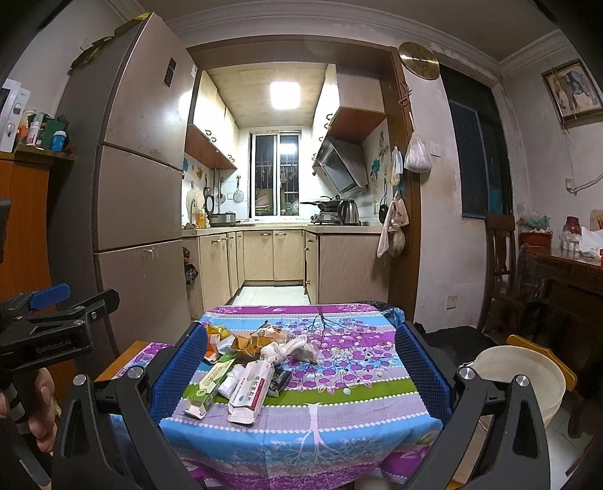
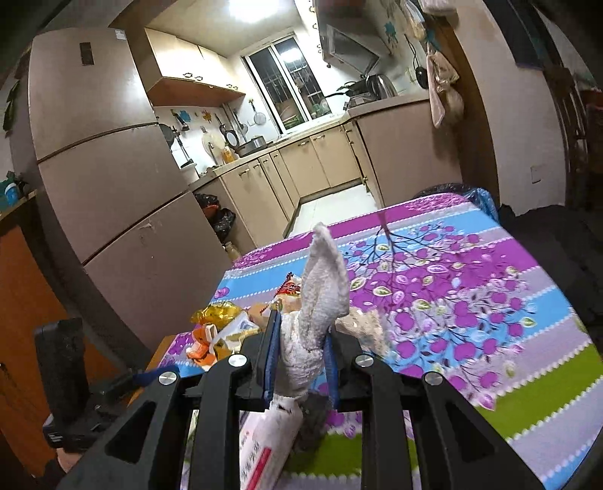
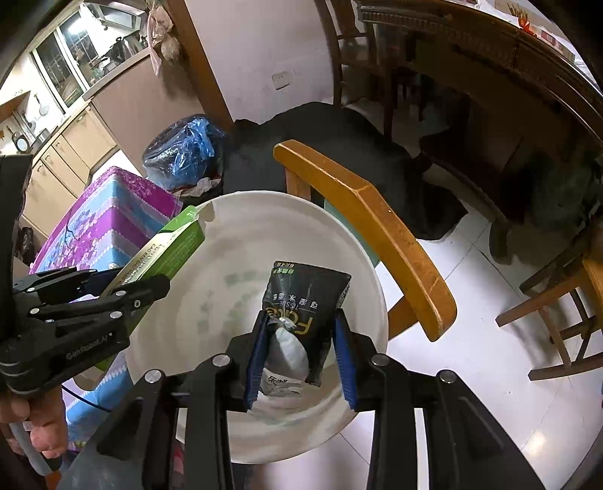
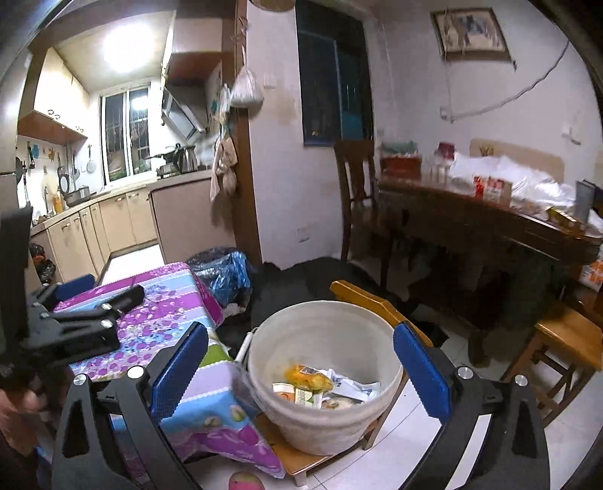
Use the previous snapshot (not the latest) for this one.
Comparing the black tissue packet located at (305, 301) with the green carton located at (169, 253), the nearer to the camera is the black tissue packet.
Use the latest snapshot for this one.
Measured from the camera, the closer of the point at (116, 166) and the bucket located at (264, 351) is the bucket located at (264, 351).
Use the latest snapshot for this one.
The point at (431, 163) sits 45 inches from the camera.
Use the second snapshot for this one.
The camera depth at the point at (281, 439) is 6 inches.
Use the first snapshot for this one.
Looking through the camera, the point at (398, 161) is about 50 inches away.
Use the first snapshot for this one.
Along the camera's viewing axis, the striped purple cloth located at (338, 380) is 16 inches out.
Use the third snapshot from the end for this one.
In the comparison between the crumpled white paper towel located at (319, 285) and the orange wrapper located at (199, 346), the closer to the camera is the crumpled white paper towel.
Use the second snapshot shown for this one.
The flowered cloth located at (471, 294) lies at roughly 9 inches from the camera.
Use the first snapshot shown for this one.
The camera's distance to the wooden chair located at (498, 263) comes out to 50 inches.
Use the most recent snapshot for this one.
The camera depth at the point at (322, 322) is 18 inches.
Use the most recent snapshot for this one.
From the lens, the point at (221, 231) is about 59 inches away.
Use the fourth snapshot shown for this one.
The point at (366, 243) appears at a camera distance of 73 inches.
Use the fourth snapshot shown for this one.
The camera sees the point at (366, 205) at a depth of 68 inches.
